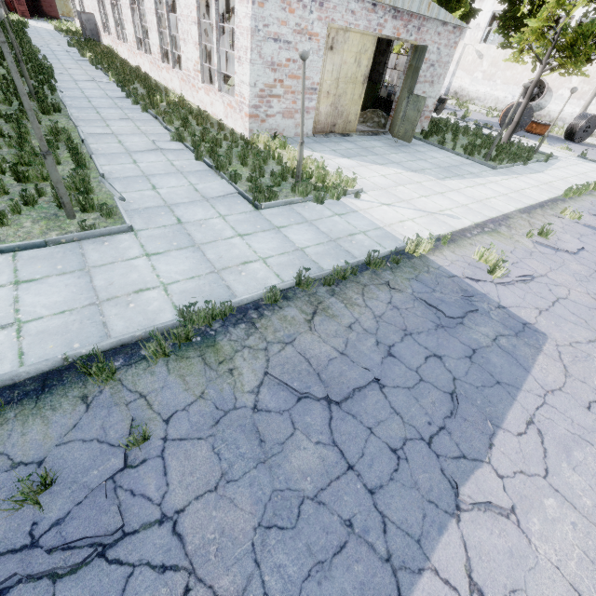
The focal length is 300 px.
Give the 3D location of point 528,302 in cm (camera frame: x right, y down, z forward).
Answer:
(497, 9, 643)

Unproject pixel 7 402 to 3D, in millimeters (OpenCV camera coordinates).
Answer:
(-3375, 1219, 3467)

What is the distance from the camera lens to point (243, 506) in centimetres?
303

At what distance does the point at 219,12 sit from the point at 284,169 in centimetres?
834

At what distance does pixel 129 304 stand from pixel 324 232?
15.3ft

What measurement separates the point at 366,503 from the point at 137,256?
553cm

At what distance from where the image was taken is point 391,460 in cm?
357

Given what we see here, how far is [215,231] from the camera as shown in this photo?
270 inches

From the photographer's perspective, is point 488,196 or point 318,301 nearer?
point 318,301

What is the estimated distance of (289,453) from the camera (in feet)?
11.4

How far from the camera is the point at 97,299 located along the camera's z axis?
4.83 m

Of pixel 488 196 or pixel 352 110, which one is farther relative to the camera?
pixel 352 110

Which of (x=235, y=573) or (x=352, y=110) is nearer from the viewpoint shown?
(x=235, y=573)

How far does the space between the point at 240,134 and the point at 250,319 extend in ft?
33.5

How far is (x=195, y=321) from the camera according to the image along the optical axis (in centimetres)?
461

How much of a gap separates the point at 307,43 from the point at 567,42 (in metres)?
14.7

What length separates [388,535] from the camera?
3018mm

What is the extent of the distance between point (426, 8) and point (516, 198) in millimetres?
9843

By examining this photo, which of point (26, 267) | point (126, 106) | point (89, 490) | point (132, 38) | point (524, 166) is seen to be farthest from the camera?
point (132, 38)

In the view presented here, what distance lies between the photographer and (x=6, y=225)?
593cm

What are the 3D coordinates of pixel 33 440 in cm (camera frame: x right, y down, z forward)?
(-285, 154, 321)

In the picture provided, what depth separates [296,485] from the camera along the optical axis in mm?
3234

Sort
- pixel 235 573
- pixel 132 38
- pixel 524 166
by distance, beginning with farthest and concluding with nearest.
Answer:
pixel 132 38 → pixel 524 166 → pixel 235 573
